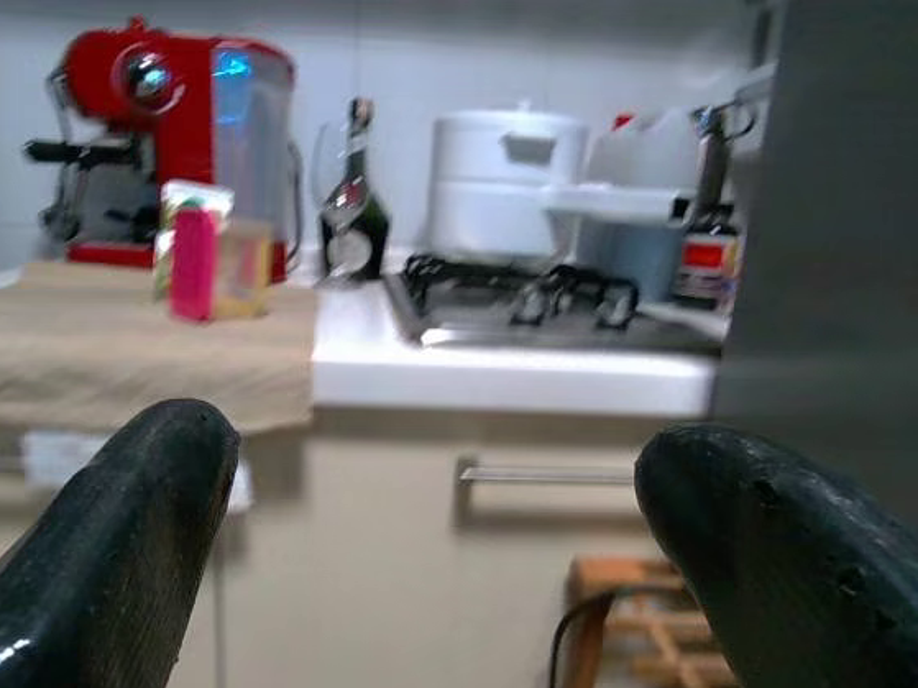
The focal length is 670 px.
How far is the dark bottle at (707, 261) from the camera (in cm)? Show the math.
Physical size ≈ 13.3 cm
Opposite edges: (698, 307), (720, 204)
Apparent size = √((720 - 698)² + (307 - 204)²) = 105 px
Distance = focal length × physical size / apparent size = 670 × 13.3 / 105 = 84.9 cm
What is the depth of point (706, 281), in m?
0.84
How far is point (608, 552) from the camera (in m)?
0.56
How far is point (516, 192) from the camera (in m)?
0.78
